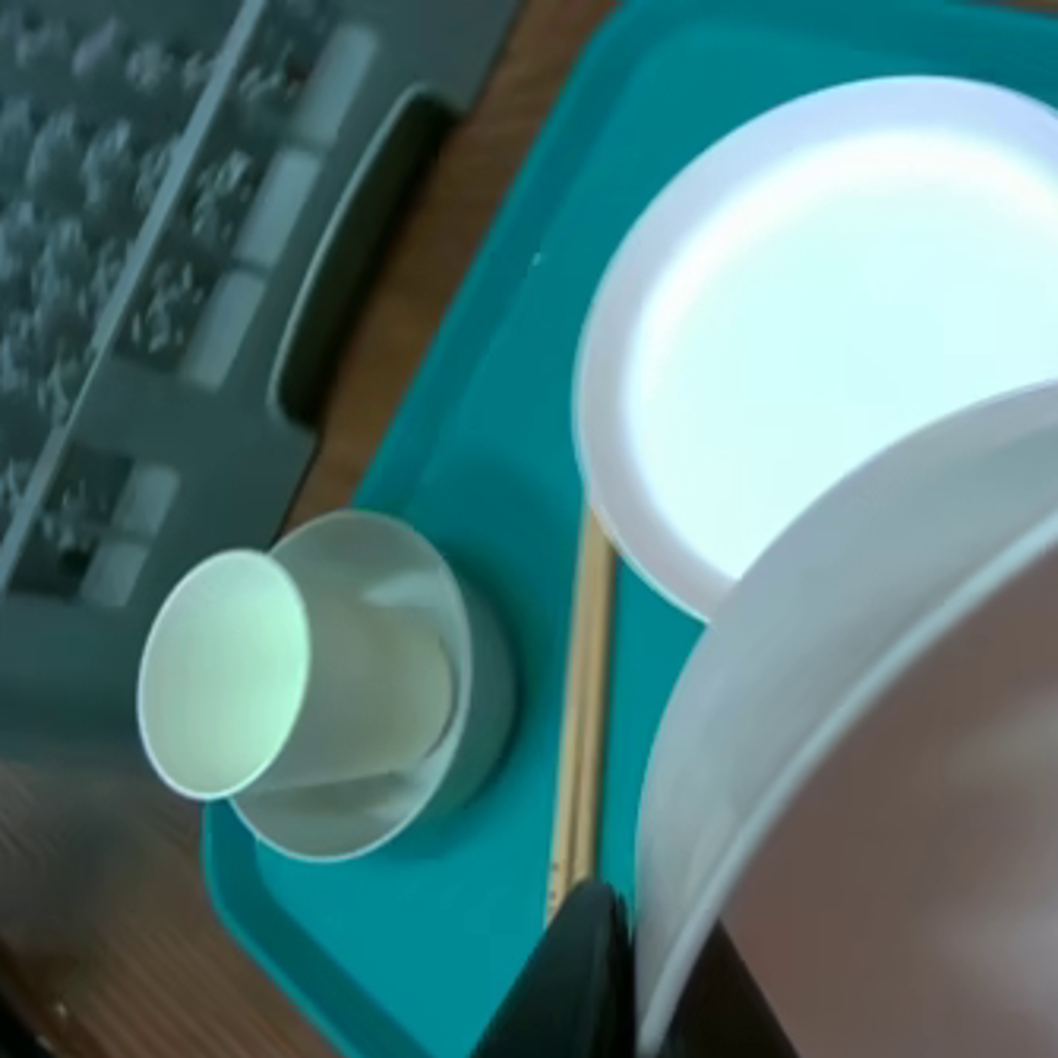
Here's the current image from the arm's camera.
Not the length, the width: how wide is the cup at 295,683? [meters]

about 0.067 meters

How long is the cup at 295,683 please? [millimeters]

about 100 millimeters

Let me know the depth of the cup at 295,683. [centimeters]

about 30.3 centimeters

